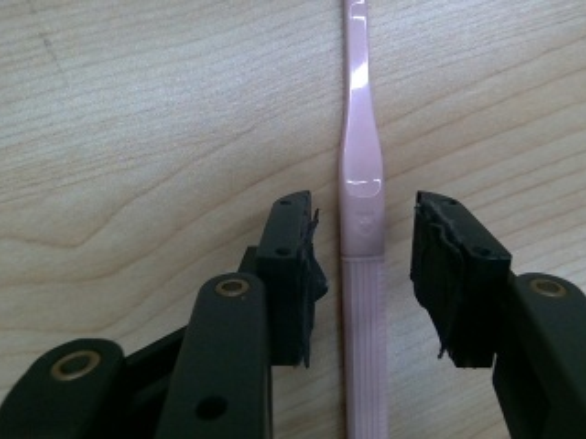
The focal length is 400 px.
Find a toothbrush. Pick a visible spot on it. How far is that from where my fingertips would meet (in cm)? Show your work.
Where the fingertips would meet: pixel (359, 226), depth ≈ 11.2 cm
Toothbrush: pixel (359, 187), depth ≈ 11.0 cm
Forward = object depth - fingertip depth = 11.0 - 11.2 = -0.2 cm
Right of the fingertips ≈ 0.0 cm
Down from the fingertips ≈ -1.1 cm
Distance = √(forward² + right² + down²) = √((-0.2)² + 0.0² + (-1.1)²) = 1.1 cm
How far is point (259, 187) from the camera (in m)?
0.111
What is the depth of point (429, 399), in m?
0.127
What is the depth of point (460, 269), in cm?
7.5
